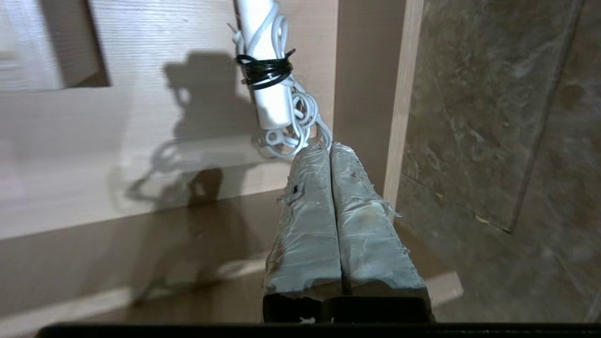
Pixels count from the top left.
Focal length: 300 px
please estimate depth for the surface at 204,212
In centimetres, please.
36.7 cm.
Estimate how far from the lens the surface at 78,36 is. In centimetres, please.
24.0 cm.
Distance of the surface at 255,61 from the lens? In centimetres, please.
29.2 cm.
Compute the depth of the surface at 281,142 in camera coordinates. In centimetres, please.
34.0 cm.
Could you check if the surface at 561,41 is closer to the camera than 50 cm?
Yes.
Looking at this photo, what's the depth of the surface at 91,174? In centimetres, please.
31.9 cm.
Tell me the distance from the viewpoint to the surface at 522,53. In centimetres, please.
27.5 cm.
Straight-line distance, the surface at 91,174 to the surface at 204,212? In centimetres, please.
12.4 cm.
